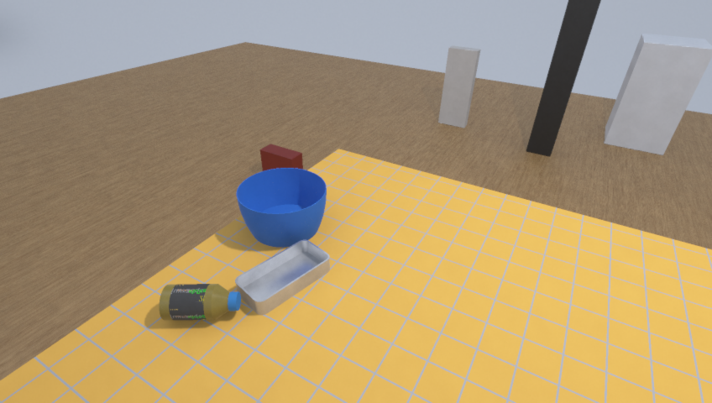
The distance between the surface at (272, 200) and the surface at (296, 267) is 21.9 cm.
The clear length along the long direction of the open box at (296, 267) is 15.6 cm.
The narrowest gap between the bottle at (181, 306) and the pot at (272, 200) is 14.3 cm.
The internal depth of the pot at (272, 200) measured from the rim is 8.8 cm.
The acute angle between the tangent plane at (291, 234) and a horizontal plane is 77°.
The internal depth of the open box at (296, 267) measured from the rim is 2.8 cm.
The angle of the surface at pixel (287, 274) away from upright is 90°.
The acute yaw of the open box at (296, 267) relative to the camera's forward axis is 43°.
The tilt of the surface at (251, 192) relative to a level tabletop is 82°.
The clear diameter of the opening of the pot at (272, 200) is 17.9 cm.
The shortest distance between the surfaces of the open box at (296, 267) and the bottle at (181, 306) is 0.7 cm.
